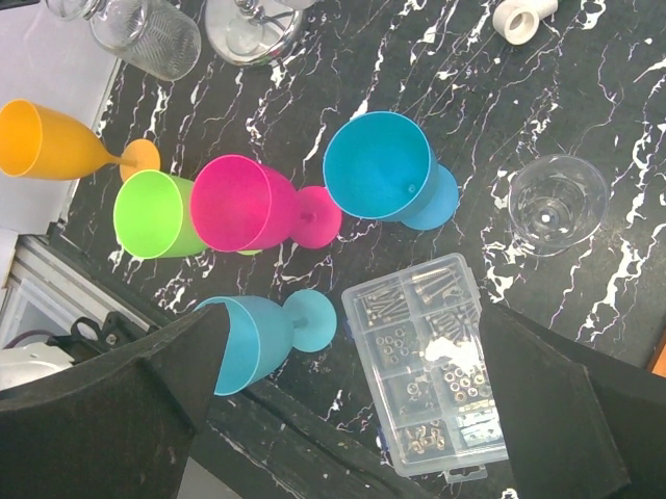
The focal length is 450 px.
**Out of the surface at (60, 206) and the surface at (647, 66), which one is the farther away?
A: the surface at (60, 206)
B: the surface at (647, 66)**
A: the surface at (60, 206)

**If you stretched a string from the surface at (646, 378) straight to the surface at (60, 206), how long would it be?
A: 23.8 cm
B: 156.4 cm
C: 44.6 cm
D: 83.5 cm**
D: 83.5 cm

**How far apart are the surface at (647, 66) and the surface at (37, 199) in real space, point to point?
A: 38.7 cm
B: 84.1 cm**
B: 84.1 cm

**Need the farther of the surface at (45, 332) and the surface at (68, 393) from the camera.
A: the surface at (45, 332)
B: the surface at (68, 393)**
A: the surface at (45, 332)

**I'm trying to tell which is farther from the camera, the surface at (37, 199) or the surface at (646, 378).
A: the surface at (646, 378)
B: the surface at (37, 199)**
B: the surface at (37, 199)

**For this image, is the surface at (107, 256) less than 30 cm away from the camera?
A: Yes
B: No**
B: No

